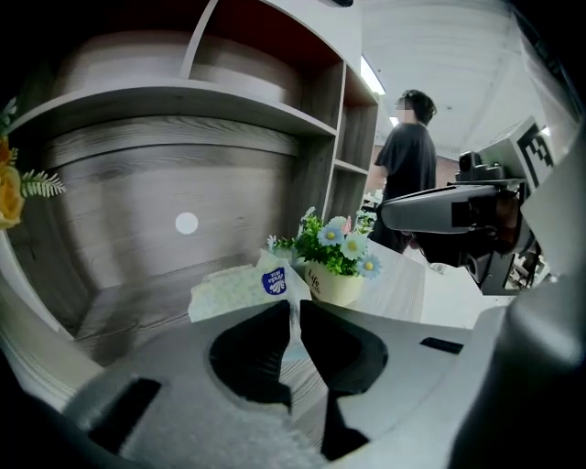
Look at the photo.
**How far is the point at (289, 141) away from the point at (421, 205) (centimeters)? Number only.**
35

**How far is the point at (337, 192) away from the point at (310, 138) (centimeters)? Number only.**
30

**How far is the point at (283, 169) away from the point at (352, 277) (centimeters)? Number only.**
33

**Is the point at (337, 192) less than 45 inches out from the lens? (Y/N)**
Y

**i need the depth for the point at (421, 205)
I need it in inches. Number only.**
3

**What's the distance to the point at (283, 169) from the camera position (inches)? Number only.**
15

